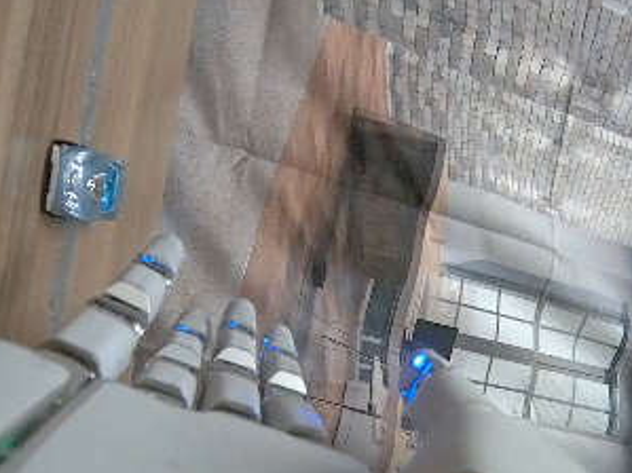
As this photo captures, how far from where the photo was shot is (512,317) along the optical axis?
60.1 cm

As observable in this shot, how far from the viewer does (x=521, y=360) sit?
597mm

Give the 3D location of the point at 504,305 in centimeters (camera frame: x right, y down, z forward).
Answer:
(24.5, 8.5, 60.0)

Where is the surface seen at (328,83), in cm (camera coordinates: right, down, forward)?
(1.6, -16.2, 57.2)

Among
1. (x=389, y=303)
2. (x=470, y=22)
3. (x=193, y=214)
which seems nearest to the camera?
(x=193, y=214)

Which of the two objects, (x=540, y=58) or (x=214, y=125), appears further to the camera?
(x=540, y=58)

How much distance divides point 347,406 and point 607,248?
0.41m

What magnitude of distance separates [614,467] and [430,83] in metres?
0.54

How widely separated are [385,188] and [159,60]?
11.39 inches

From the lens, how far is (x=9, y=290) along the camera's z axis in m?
0.19

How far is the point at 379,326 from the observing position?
56.6 cm

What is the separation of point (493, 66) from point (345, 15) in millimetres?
199

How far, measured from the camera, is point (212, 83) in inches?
21.53

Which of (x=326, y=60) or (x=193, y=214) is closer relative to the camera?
(x=193, y=214)

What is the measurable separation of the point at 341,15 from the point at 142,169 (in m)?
0.32

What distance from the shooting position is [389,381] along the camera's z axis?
1.792 ft

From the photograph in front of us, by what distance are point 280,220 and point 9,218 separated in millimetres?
377

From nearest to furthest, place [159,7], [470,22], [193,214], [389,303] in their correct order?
[159,7]
[193,214]
[389,303]
[470,22]

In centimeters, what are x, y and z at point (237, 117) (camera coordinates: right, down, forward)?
(-8.8, -12.1, 55.1)

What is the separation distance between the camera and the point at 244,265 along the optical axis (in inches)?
21.02

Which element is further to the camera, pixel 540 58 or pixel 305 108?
pixel 540 58

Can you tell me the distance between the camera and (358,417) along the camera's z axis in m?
0.52

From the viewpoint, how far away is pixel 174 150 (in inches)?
20.93
